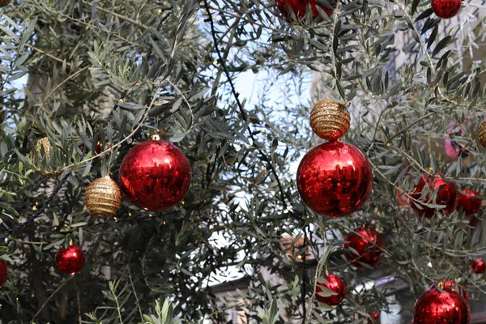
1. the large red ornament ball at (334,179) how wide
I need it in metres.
0.15 m.
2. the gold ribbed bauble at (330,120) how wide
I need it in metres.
0.08 m.
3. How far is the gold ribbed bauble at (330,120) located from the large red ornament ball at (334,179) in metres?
0.11 m.
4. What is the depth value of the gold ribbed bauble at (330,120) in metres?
1.79 m.
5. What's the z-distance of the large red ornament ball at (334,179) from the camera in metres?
1.79 m.
